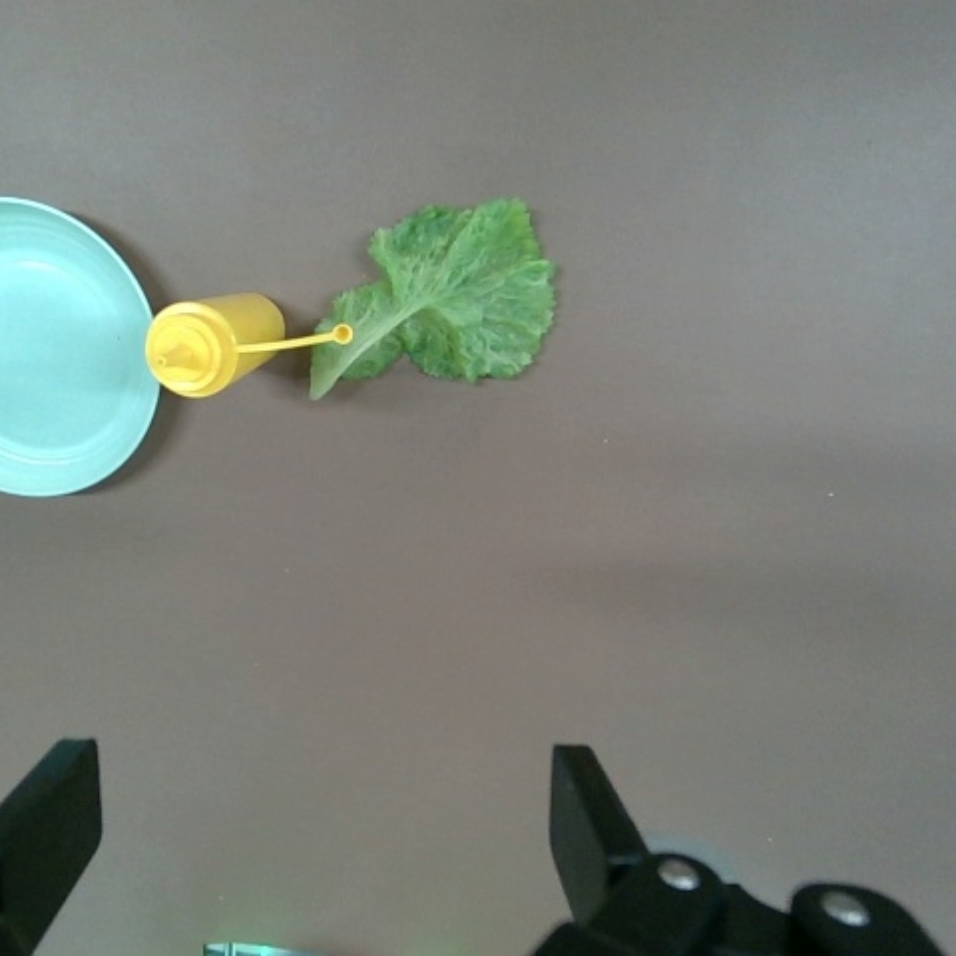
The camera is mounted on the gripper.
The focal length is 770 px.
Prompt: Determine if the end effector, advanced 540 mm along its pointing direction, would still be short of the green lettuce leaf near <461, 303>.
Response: Nope

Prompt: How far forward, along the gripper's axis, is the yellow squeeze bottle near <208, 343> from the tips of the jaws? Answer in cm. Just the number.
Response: 22.4

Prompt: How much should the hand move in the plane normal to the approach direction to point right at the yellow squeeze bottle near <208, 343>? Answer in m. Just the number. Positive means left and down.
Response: [0.072, -0.101]

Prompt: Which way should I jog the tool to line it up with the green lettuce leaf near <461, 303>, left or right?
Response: right

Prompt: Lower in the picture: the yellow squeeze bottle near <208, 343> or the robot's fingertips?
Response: The robot's fingertips

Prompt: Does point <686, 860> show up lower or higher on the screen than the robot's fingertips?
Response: Lower

